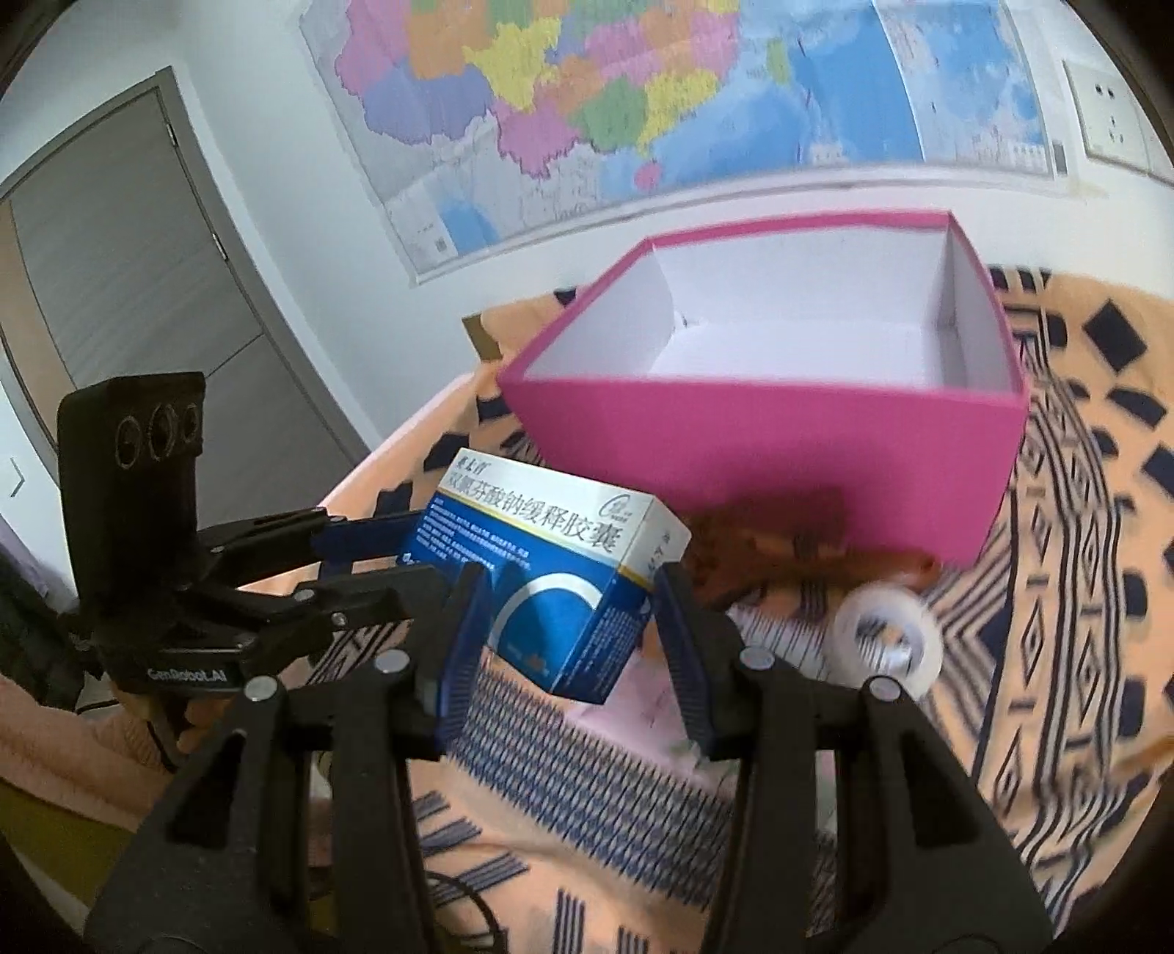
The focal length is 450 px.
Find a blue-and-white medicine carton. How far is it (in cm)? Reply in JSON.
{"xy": [572, 551], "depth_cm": 12.5}
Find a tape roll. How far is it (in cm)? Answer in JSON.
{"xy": [915, 660], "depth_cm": 13.6}
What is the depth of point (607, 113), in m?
0.360
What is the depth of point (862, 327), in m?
0.324
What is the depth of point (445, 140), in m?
0.488
